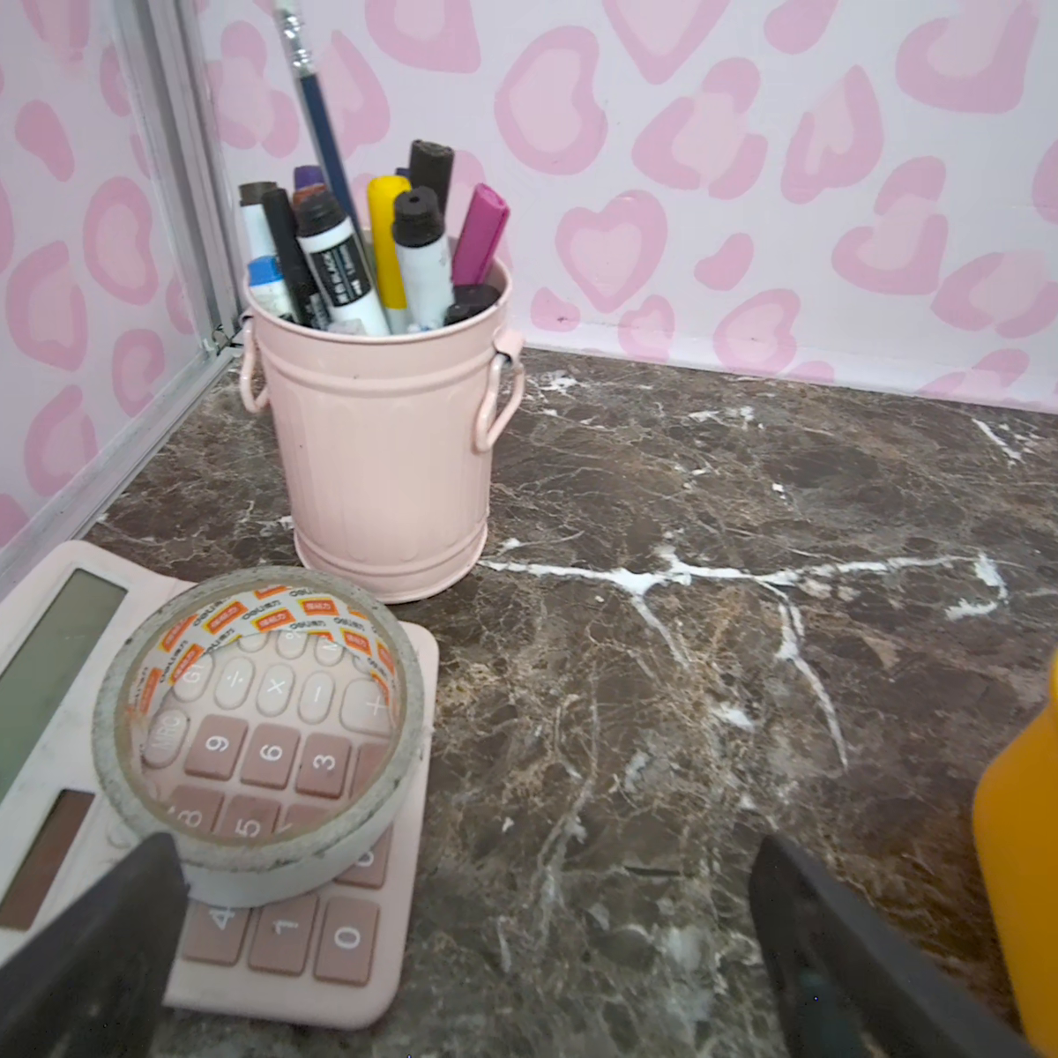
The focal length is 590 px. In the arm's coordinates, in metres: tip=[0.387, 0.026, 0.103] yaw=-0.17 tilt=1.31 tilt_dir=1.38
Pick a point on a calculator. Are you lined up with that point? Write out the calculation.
Calculator: pixel (3, 778)
Where the gripper would land, going straight down: (444, 1011)
Error right in the picture: about -0.127 m
Error up in the picture: about 0.043 m
Picture right, in the arm's axes = (cos(yaw), sin(yaw)) = (cos(-0.17), sin(-0.17)) = (0.986, -0.169)
Picture up, in the arm's axes = (-sin(yaw), cos(yaw)) = (0.169, 0.986)
Move = error right * picture right + error up * picture up = -0.127 * (0.986, -0.169) + 0.043 * (0.169, 0.986) = (-0.118, 0.064) m
New position = tip + move = (0.387, 0.026) + (-0.118, 0.064) = (0.269, 0.090) m
Length of the move = sqrt((-0.118)^2 + 0.064^2) = 0.134 m
Lined up (within 0.02 m)? 0.134 >= 0.02, so no
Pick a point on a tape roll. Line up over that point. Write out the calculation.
Tape roll: pixel (259, 733)
Where the gripper would land, going straight down: (444, 1011)
Error right in the picture: about -0.061 m
Error up in the picture: about 0.063 m
Picture right, in the arm's axes = (cos(yaw), sin(yaw)) = (cos(-0.17), sin(-0.17)) = (0.986, -0.169)
Picture up, in the arm's axes = (-sin(yaw), cos(yaw)) = (0.169, 0.986)
Move = error right * picture right + error up * picture up = -0.061 * (0.986, -0.169) + 0.063 * (0.169, 0.986) = (-0.049, 0.072) m
New position = tip + move = (0.387, 0.026) + (-0.049, 0.072) = (0.338, 0.098) m
Length of the move = sqrt((-0.049)^2 + 0.072^2) = 0.087 m
Lined up to begin with (within 0.02 m)? 0.087 >= 0.02, so no
